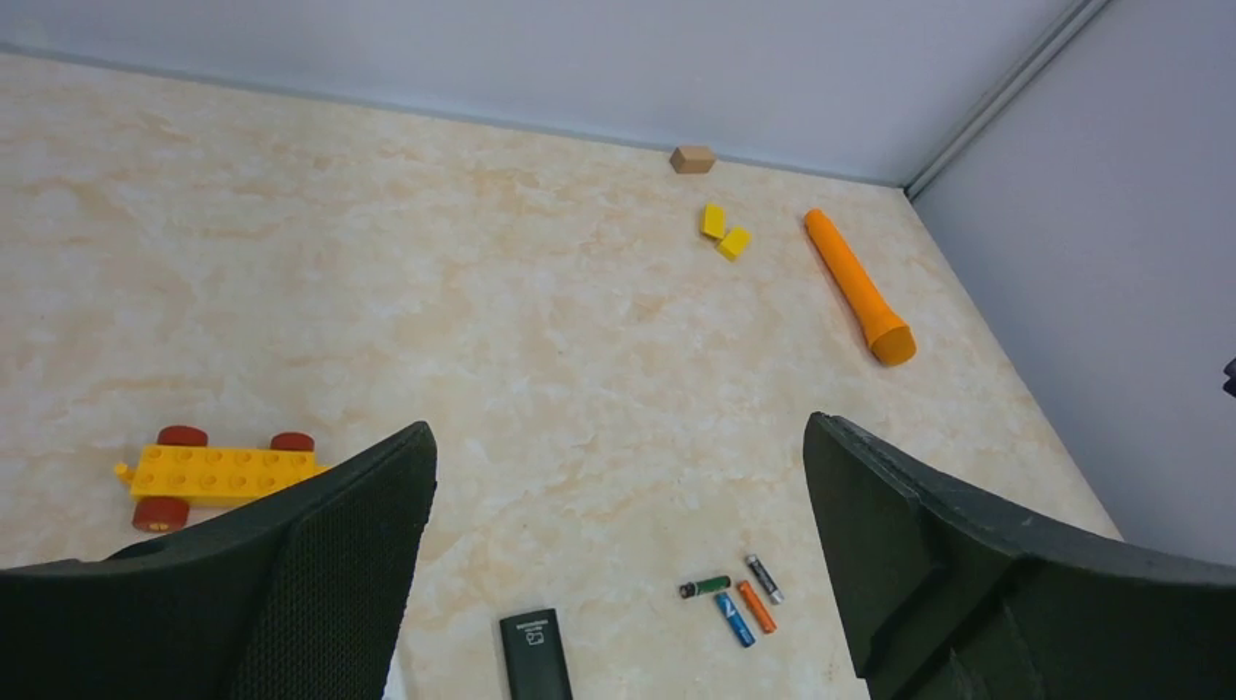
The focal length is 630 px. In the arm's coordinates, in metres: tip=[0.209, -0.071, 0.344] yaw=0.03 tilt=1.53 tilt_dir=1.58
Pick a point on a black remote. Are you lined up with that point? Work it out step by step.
Black remote: pixel (534, 655)
Spot straight below the gripper: (439, 681)
Gap right in the image ≈ 0.057 m
Gap up in the image ≈ 0.017 m
Image right, in the arm's axes = (cos(yaw), sin(yaw)) = (cos(0.03), sin(0.03)) = (1.000, 0.030)
Image up, in the arm's axes = (-sin(yaw), cos(yaw)) = (-0.030, 1.000)
Move = gap right × image right + gap up × image up = 0.057 × (1.000, 0.030) + 0.017 × (-0.030, 1.000) = (0.056, 0.019) m
Target = tip + move = (0.209, -0.071) + (0.056, 0.019) = (0.265, -0.052) m
Length of the move = √(0.056² + 0.019²) = 0.059 m
Lined up (within 0.02 m)? 0.059 ≥ 0.02, so no
